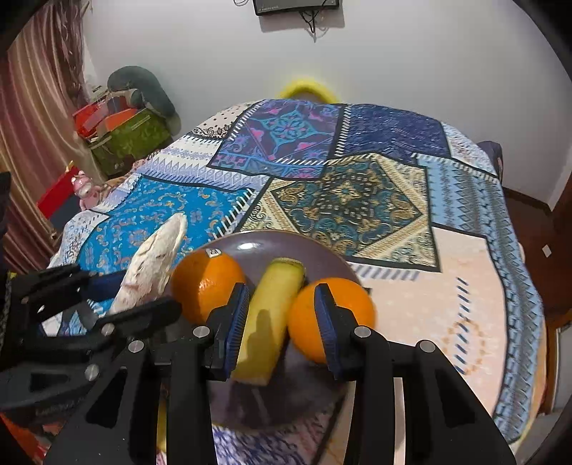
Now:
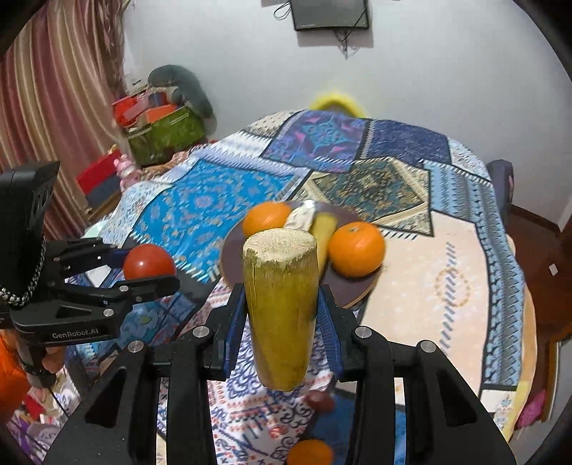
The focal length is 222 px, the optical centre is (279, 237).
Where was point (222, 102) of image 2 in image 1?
[184, 99]
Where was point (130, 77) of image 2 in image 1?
[90, 84]
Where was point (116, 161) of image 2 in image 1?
[73, 179]
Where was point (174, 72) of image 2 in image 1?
[132, 73]
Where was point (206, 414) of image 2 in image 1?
on the gripper
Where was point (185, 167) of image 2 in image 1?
[126, 187]
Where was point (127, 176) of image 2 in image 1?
[85, 195]
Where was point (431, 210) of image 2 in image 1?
[432, 226]
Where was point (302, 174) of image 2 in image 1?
[259, 185]
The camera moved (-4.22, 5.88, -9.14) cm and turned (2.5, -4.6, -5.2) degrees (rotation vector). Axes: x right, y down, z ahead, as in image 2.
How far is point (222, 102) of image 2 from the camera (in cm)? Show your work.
Match in image 1: (184, 99)
Lens distortion: too large to triangulate
Estimated depth ≈ 132.7 cm
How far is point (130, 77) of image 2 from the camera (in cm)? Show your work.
Match in image 1: (90, 84)
Lens distortion: too large to triangulate
Estimated depth ≈ 120.5 cm
